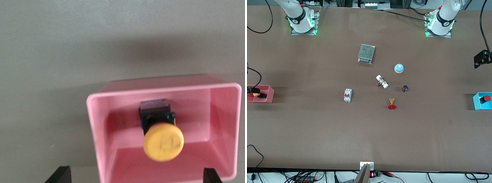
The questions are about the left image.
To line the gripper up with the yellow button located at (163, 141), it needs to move 20 millimeters right.
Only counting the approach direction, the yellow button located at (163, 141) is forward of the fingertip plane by 45 millimeters.
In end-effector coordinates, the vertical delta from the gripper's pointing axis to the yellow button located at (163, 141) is 9 millimeters up.
